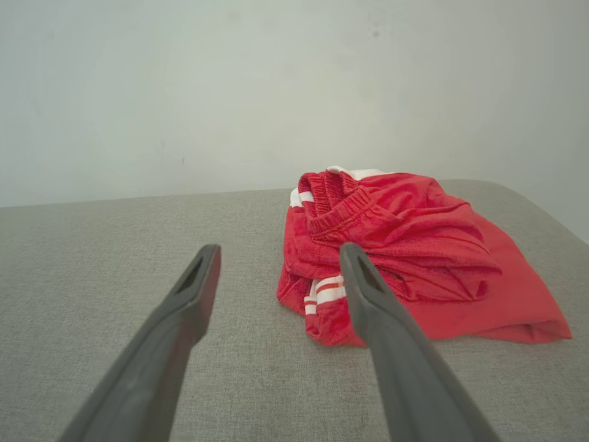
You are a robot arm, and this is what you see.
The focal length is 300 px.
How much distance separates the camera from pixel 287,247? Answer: Around 279 millimeters
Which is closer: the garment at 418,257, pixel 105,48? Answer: The garment at 418,257
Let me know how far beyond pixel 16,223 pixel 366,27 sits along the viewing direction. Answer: Around 78 millimeters
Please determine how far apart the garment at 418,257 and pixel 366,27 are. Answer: Around 427 millimeters
